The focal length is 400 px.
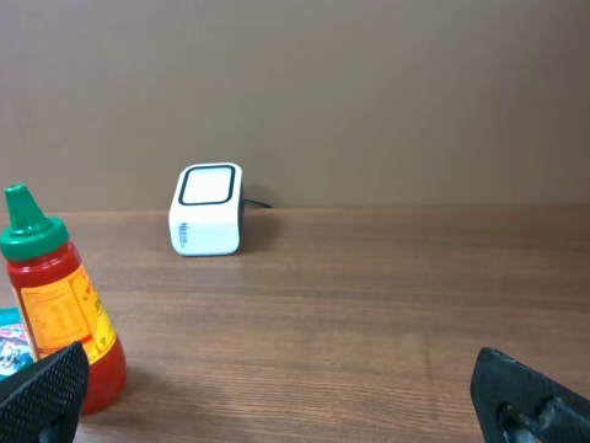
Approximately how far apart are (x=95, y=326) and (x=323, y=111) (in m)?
0.408

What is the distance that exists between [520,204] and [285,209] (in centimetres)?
34.9

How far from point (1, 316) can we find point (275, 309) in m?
0.272

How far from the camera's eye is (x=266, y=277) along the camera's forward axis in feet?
1.514

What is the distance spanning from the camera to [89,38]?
0.547 metres

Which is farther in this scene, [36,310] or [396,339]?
[396,339]

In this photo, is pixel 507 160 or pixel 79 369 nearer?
pixel 79 369

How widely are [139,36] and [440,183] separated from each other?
477mm

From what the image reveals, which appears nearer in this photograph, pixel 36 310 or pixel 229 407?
pixel 36 310

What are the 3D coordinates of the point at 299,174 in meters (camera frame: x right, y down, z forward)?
(0.006, -0.072, 0.610)

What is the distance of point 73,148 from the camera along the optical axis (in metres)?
0.627

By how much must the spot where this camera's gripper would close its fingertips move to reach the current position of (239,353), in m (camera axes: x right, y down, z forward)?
(-0.046, 0.083, 0.260)

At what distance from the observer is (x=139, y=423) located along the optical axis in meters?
0.293

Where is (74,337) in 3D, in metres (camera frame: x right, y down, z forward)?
(-0.154, 0.081, 0.271)

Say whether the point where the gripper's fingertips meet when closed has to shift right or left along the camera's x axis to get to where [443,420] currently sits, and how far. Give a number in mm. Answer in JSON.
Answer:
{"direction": "right", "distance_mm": 109}

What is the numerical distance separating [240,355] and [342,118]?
357 millimetres

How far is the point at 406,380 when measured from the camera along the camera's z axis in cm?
31.8

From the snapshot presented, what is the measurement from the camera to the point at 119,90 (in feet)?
1.890

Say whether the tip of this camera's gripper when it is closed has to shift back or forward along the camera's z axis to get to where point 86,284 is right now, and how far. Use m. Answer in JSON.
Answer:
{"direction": "forward", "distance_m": 0.181}

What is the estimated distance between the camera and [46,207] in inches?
26.98

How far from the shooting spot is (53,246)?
25.2cm

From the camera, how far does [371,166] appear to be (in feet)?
1.945

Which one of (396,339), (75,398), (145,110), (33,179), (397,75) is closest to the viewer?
(75,398)

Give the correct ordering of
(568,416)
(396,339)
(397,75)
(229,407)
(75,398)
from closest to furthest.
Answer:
(568,416)
(75,398)
(229,407)
(396,339)
(397,75)

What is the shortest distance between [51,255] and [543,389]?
0.271 m

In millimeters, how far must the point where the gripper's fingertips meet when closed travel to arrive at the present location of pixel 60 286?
223

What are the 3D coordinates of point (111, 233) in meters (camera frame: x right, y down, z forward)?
(-0.278, 0.018, 0.590)
